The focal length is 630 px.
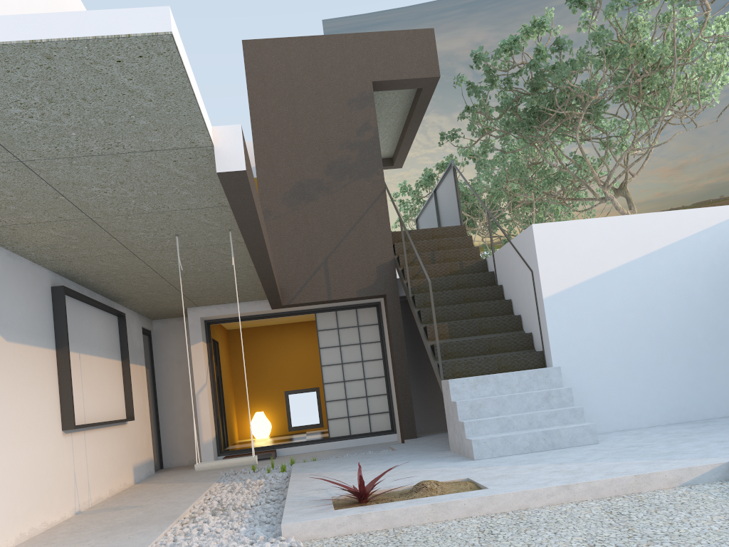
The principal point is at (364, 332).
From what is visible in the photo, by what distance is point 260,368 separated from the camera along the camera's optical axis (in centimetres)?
1176

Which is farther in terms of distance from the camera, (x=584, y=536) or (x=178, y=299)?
(x=178, y=299)

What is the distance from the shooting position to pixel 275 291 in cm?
730

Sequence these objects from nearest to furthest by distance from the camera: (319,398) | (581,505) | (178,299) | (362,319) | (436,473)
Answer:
(581,505) < (436,473) < (178,299) < (362,319) < (319,398)

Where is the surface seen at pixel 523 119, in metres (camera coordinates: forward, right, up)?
(8.68, 2.20, 2.95)

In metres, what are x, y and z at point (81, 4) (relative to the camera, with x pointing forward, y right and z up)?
(7.53, -3.39, 3.93)

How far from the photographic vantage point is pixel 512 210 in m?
15.3

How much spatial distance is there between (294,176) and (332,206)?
0.67 meters

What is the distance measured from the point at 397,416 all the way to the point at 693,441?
4.31 meters

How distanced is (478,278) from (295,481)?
373 cm

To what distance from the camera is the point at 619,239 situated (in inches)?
263

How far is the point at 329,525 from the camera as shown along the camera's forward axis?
3.78 m

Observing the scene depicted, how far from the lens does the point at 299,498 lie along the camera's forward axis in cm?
462

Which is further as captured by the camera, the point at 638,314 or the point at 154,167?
the point at 638,314

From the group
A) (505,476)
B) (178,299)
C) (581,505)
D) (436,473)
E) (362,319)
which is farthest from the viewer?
(362,319)

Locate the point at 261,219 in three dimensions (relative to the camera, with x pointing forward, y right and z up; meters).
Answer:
(4.72, -0.77, 0.85)

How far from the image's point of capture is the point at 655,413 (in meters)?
6.54

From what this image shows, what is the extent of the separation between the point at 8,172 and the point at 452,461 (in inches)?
160

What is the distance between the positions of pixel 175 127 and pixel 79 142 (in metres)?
0.49

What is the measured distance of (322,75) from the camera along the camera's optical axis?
8802 millimetres

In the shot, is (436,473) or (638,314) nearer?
(436,473)

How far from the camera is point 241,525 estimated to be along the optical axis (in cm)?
430

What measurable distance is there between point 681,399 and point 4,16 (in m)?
6.58
